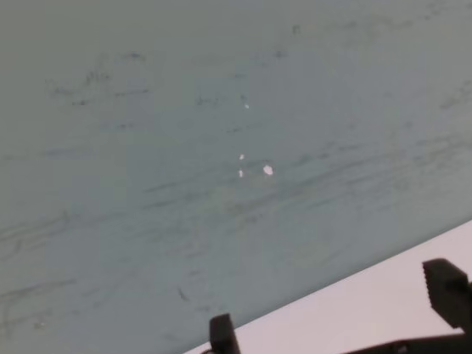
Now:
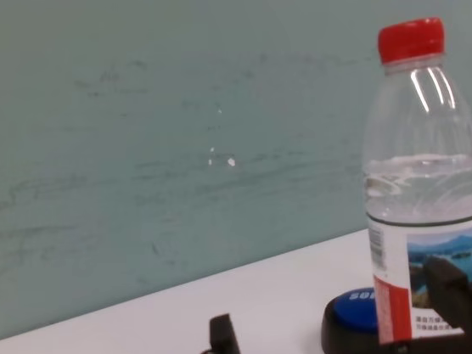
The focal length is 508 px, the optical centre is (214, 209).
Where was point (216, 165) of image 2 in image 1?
[249, 176]
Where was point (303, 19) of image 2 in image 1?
out of view
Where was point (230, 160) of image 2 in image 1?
[266, 167]
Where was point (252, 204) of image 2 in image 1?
[300, 220]
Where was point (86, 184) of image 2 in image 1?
[83, 223]
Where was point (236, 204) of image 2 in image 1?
[280, 223]
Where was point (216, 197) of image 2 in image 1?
[254, 217]
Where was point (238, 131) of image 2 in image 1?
[273, 129]
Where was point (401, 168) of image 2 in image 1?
out of view
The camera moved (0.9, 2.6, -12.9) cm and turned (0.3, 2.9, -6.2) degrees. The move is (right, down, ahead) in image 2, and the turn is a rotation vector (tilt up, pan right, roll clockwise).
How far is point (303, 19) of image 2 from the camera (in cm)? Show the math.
In image 1: out of view, so can't triangulate
Depth ≈ 58.2 cm
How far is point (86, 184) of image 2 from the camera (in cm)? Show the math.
In image 1: (83, 223)
Lens distortion: small
With the camera's turn undone = (83, 223) rotated by (-0.3, -2.9, 6.2) degrees = (54, 210)
Disparity in x = 54 - 86 = -32 px
Pixels from centre = 54 - 214 = -160 px
Depth = (focal length × move right - pixels from centre × move ahead) / disparity = (508 × 0.9 - (-160) × (-12.9)) / (-32) = (457.2 - 2064) / (-32) = -1606.8 / (-32) = 50.2 cm
